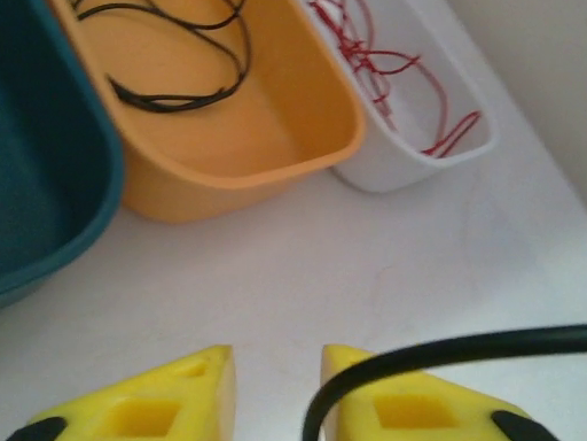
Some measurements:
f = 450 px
Operator: Quick one: depth of the spot at [133, 54]?
Robot: 11.2 inches.
Operator: camera to the spot at [365, 151] distance pls
Robot: 12.1 inches.
Operator: Tell me how far into the scene the spot at [159, 8] sits, measured from the camera.
Robot: 12.5 inches.
